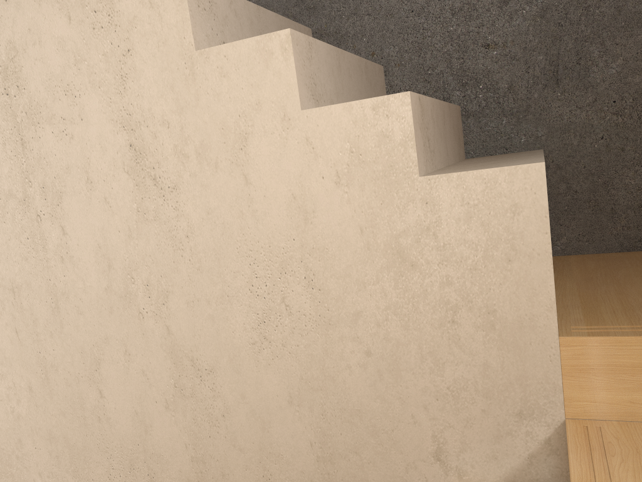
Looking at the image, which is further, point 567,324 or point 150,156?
point 150,156

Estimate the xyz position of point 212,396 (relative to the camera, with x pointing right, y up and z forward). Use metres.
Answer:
(-0.29, -0.42, 1.50)

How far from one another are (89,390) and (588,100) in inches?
69.9

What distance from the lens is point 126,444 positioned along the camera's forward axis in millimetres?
1649

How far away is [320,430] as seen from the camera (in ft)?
4.58

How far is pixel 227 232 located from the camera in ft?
4.55

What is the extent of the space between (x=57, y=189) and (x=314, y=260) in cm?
79

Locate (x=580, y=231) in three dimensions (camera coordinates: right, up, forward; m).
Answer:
(0.86, 0.03, 1.83)

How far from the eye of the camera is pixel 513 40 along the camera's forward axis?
1.80 meters

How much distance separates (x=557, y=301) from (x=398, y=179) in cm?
53

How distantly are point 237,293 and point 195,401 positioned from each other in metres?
0.35

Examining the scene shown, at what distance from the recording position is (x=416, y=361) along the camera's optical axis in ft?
4.16

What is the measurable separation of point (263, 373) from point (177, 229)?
1.42ft

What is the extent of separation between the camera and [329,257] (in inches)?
51.2

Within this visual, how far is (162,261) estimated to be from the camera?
148 cm

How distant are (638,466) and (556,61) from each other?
1262 millimetres

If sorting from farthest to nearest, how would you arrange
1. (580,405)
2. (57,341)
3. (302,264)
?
(57,341), (302,264), (580,405)

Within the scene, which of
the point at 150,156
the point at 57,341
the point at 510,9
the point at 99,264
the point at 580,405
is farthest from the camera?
the point at 510,9

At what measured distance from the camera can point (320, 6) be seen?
6.59 feet

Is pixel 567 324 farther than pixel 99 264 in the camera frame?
No

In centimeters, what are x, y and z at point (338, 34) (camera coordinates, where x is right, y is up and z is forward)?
(6, 74, 200)

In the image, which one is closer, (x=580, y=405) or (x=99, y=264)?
(x=580, y=405)

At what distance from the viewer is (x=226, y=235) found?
4.56ft
